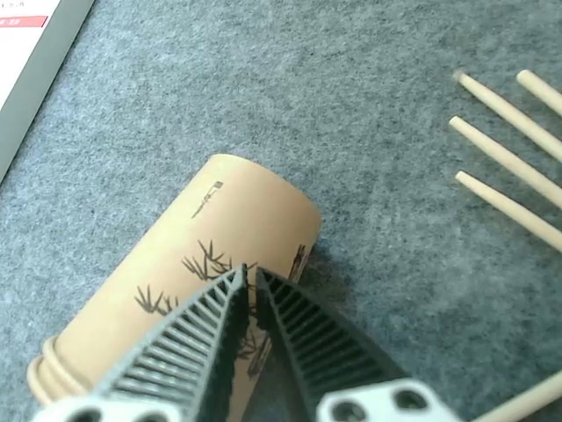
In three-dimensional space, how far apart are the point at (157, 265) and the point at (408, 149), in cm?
11.8 cm
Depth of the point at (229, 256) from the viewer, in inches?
4.8 in
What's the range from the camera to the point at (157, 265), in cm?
12.0 cm
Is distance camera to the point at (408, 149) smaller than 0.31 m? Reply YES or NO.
YES
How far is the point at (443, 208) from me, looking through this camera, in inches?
6.4 in
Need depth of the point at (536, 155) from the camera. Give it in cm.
15.8 cm
